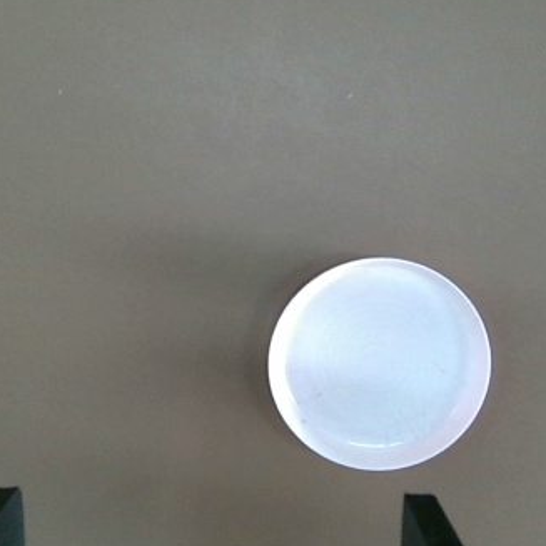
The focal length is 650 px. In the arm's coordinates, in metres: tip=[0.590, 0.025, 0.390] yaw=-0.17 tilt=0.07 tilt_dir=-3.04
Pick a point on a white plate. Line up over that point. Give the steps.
White plate: at (381, 349)
Going straight down, the gripper lands at: (276, 280)
Gap right in the image ≈ 0.091 m
Gap up in the image ≈ -0.061 m
Image right, in the arm's axes = (cos(yaw), sin(yaw)) = (cos(-0.17), sin(-0.17)) = (0.986, -0.169)
Image up, in the arm's axes = (-sin(yaw), cos(yaw)) = (0.169, 0.986)
Move = gap right × image right + gap up × image up = 0.091 × (0.986, -0.169) + (-0.061) × (0.169, 0.986) = (0.079, -0.076) m
Target = tip + move = (0.590, 0.025) + (0.079, -0.076) = (0.669, -0.051) m
Length of the move = √(0.079² + (-0.076)²) = 0.110 m
Lined up before the move (within 0.02 m)? 0.110 ≥ 0.02, so no
